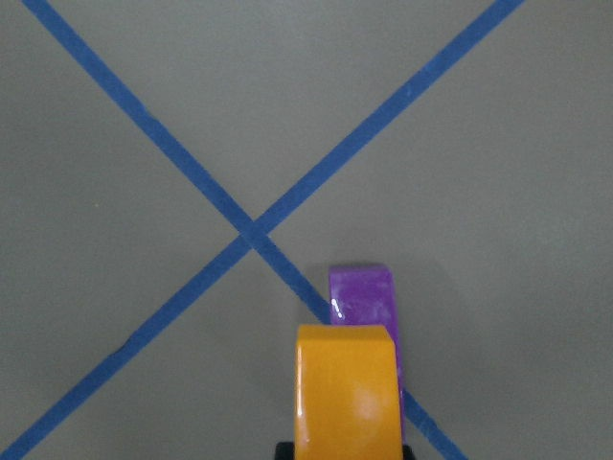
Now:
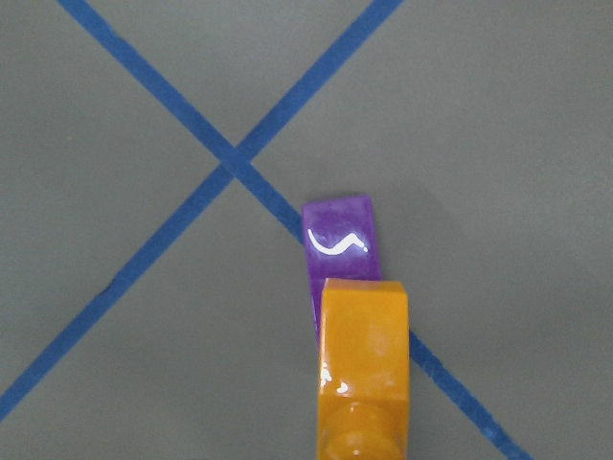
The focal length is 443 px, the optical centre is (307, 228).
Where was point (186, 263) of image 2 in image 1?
[201, 325]
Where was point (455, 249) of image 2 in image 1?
[451, 321]
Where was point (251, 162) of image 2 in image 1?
[269, 234]
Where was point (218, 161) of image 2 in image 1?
[238, 232]
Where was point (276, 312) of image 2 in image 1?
[285, 375]
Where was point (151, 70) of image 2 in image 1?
[180, 147]
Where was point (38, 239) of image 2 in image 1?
[57, 297]
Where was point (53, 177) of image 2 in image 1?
[77, 240]
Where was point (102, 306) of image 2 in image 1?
[115, 364]
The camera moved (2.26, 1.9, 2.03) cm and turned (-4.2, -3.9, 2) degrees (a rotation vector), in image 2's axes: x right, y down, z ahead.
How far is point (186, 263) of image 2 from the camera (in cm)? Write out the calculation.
Match in image 1: (201, 325)
Lens distortion: small
With the camera's turn undone = (201, 325) rotated by (4.2, 3.9, -2) degrees = (236, 293)
Parallax in x = 236 - 186 = 50 px
Pixels from centre = 236 - 307 = -71 px
Depth = (focal length * move right - pixels from centre * move ahead) / parallax = (443 * 2.26 - (-71) * 2.03) / 50 = (1001.18 - (-144.13)) / 50 = 1145.31 / 50 = 22.9 cm
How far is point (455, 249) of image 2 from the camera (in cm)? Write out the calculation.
Match in image 1: (451, 321)
Lens distortion: small
With the camera's turn undone = (451, 321) rotated by (4.2, 3.9, -2) degrees = (486, 284)
Parallax in y = 284 - 249 = 35 px
Pixels from centre = 284 - 228 = 56 px
Depth = (focal length * move down - pixels from centre * move ahead) / parallax = (443 * 1.9 - 56 * 2.03) / 35 = (841.7 - 113.68) / 35 = 728.02 / 35 = 20.8 cm
